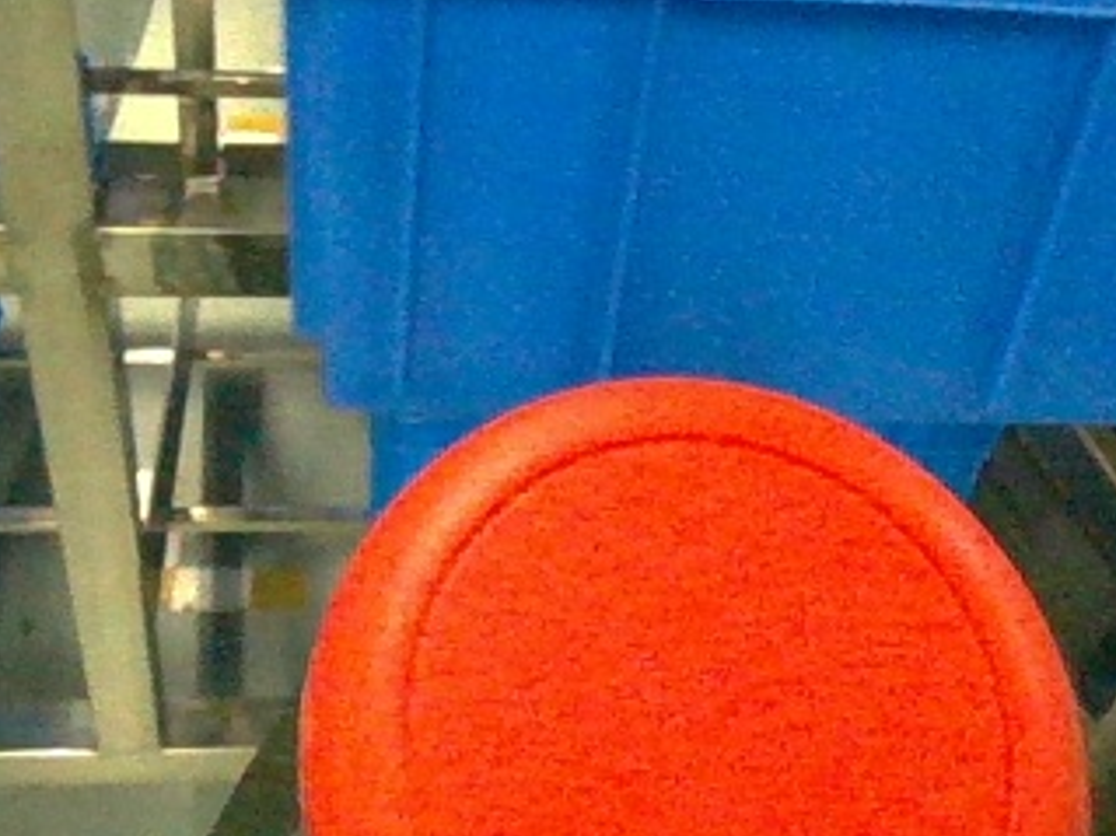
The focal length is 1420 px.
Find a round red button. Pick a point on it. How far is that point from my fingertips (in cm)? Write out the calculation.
Where the fingertips would meet: pixel (598, 662), depth: about 10.0 cm
Round red button: pixel (697, 764), depth: about 6.6 cm
Ahead = object depth - fingertip depth = 6.6 - 10.0 = -3.4 cm
Right of the fingertips: about 0.2 cm
Down from the fingertips: about -0.3 cm
Straight-line distance = sqrt(ahead^2 + right^2 + down^2) = sqrt((-3.4)^2 + 0.2^2 + (-0.3)^2) = 3.4 cm
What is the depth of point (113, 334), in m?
0.631
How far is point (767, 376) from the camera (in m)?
0.473
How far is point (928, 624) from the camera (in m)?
0.070
